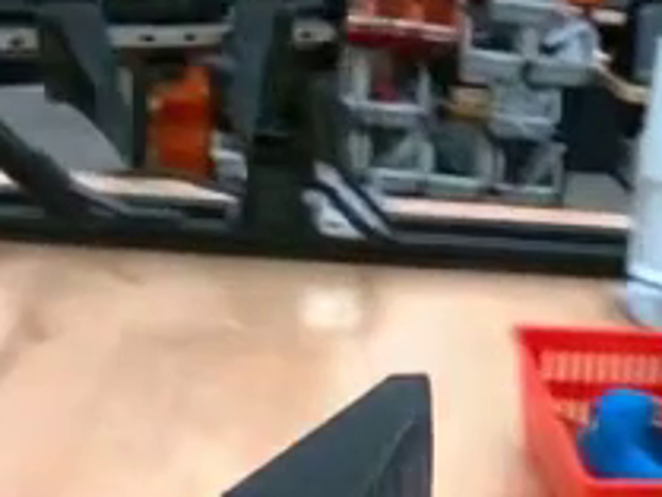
estimated depth of the surface at x=80, y=289:
681 mm
the surface at x=394, y=492 depth:
84 mm
closer to camera (the surface at x=125, y=343 vs the surface at x=197, y=204):
The surface at x=125, y=343
